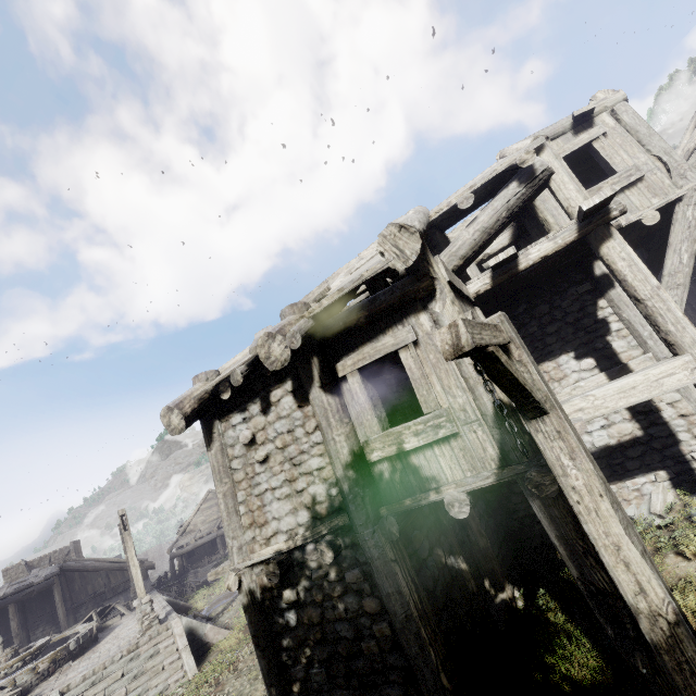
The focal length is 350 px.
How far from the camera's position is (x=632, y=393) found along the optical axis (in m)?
5.48

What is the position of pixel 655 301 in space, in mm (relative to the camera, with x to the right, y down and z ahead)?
(4793, -721, 5430)

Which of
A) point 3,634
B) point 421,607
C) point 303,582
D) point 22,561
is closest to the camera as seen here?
point 421,607

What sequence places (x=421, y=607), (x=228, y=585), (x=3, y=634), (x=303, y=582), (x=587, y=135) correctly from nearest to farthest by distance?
(x=421, y=607)
(x=303, y=582)
(x=228, y=585)
(x=587, y=135)
(x=3, y=634)

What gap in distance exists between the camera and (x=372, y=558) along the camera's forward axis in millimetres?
4633

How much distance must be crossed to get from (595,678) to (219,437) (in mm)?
6296

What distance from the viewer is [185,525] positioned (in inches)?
1382

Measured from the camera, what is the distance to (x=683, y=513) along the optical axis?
643 cm

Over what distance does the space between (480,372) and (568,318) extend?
23.6 feet

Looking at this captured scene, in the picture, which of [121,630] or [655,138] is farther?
[121,630]

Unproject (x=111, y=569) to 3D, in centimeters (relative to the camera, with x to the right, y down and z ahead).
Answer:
(-1880, 1759, 2766)

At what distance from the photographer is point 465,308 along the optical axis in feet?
18.9

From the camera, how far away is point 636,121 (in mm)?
7438

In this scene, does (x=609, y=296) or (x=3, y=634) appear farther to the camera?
(x=3, y=634)

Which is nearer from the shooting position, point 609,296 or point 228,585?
point 228,585

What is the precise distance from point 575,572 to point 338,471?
2929mm

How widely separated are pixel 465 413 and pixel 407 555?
2.14m

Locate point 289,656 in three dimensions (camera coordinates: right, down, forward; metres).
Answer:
(-0.88, 4.67, 5.27)

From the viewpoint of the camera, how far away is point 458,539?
40.2ft

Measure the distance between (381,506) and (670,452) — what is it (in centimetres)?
631

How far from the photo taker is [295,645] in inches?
207

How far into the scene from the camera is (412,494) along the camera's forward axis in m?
4.70

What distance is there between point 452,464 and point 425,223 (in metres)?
3.64
